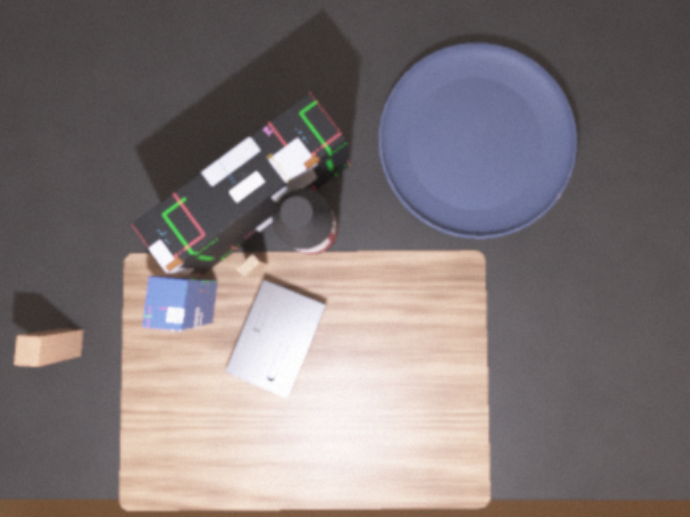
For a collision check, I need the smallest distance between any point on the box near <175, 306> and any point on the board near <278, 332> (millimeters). 38 millimeters
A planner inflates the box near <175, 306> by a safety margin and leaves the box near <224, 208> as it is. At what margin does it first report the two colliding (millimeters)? 6 millimeters
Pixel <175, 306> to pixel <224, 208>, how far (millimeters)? 109 millimeters
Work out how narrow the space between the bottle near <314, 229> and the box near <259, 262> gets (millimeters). 36 millimeters
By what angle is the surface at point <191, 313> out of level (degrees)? 90°
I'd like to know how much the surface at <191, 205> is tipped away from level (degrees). 0°
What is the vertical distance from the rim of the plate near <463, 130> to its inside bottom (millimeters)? 18 millimeters
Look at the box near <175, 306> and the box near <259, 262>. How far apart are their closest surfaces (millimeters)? 37 millimeters
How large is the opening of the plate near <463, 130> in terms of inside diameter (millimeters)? 228 millimeters
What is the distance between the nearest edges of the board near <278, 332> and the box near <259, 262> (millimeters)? 12 millimeters
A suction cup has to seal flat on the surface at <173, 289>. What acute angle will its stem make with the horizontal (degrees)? 90°
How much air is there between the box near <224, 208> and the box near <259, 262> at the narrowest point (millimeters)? 25 millimeters
